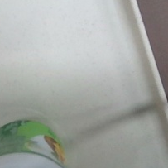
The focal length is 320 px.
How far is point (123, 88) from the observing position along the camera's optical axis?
0.206m

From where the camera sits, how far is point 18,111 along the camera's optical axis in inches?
7.86

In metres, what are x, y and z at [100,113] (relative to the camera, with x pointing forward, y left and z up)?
(0.206, -0.010, -0.019)

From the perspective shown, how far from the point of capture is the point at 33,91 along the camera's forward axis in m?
0.199

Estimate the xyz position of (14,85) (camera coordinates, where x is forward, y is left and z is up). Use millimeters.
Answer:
(197, 44, -1)

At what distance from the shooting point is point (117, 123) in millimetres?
208

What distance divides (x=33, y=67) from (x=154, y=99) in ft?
0.258

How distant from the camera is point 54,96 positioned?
7.92 inches

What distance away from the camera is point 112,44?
20.1cm

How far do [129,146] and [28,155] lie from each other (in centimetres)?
9.3

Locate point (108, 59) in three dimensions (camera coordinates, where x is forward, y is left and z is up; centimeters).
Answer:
(20.2, -1.4, 1.6)

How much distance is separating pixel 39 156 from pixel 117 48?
94 millimetres

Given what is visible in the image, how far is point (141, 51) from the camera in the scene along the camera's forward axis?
20.3 cm

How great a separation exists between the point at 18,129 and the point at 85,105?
1.80 inches

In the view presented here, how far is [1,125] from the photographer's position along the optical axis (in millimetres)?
199

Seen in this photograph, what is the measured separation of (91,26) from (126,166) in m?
0.094

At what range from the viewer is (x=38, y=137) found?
176mm

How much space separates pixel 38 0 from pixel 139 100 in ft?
0.292
